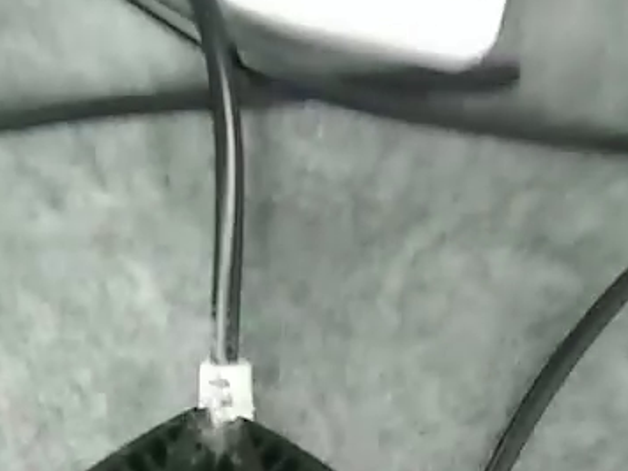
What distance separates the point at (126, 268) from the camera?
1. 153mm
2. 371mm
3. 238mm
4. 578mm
1. 153mm
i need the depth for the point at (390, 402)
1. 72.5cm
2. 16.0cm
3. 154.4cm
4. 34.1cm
2. 16.0cm
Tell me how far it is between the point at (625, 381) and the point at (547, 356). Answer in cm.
1.7cm
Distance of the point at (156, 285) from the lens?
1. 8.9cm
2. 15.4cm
2. 15.4cm
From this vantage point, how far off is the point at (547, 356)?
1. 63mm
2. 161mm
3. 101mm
2. 161mm
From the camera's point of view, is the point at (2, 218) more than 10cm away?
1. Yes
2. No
1. Yes
